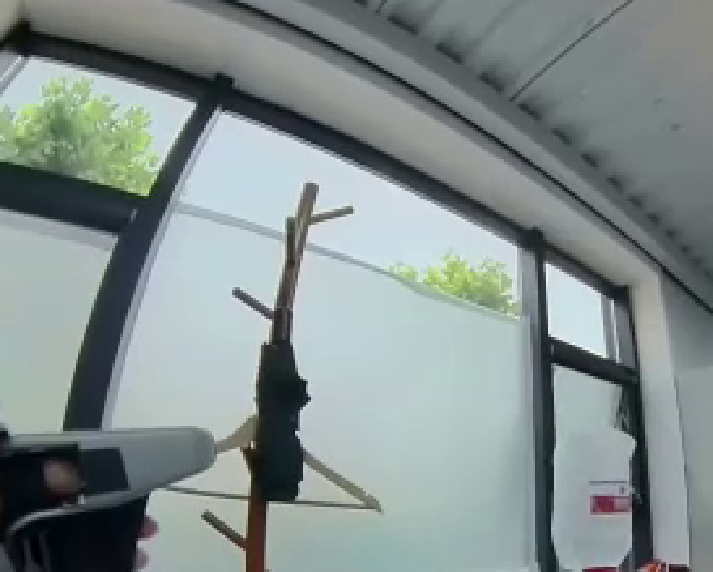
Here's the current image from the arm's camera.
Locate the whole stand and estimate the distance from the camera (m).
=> (280, 406), 0.61 meters
